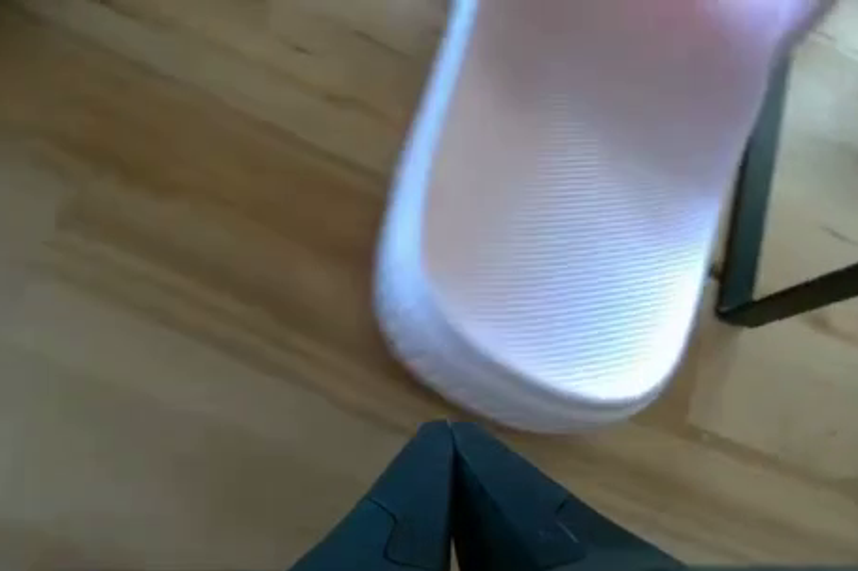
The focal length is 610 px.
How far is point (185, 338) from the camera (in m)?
0.143
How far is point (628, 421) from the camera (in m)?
0.166
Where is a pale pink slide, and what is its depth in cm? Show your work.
Pixel: (594, 95)
Opposite edges: (420, 109), (714, 232)
Span in the image = √((714 − 420)² + (232 − 109)²) = 319 px
True span ≈ 8.0 cm
Distance from the camera = focal length × true span / span in the image = 610 × 8.0 / 319 = 15.3 cm
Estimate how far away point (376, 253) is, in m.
0.159
